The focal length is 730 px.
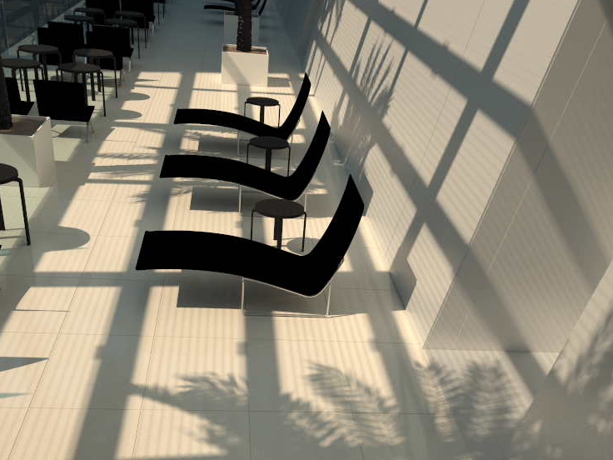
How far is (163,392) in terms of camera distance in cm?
565

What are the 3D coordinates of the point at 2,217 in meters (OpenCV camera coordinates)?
(-3.37, -0.12, 8.33)

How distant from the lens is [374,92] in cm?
1115

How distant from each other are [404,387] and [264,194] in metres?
4.84

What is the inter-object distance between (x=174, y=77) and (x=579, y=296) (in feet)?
40.2

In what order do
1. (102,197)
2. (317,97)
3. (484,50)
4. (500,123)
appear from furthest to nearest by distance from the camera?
(317,97) → (102,197) → (484,50) → (500,123)

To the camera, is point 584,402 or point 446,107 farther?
point 446,107

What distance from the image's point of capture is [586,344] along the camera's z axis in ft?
13.8

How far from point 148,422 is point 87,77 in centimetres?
1225

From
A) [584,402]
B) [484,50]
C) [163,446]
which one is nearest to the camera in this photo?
[584,402]

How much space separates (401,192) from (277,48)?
46.6 ft

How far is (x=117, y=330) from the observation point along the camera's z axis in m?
6.52

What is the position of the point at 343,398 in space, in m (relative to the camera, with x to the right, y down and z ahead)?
(0.30, 1.36, 5.77)

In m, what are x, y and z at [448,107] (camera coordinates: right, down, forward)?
(1.45, -1.22, 7.79)

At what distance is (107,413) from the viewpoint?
5.34 m

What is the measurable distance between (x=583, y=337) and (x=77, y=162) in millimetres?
8367

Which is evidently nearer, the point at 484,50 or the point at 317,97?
the point at 484,50

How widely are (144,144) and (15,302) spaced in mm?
5514

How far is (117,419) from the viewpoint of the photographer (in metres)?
5.28

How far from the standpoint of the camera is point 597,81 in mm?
5886

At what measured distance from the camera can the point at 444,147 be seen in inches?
298

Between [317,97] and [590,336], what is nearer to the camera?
[590,336]

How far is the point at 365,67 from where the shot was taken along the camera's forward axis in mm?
12177
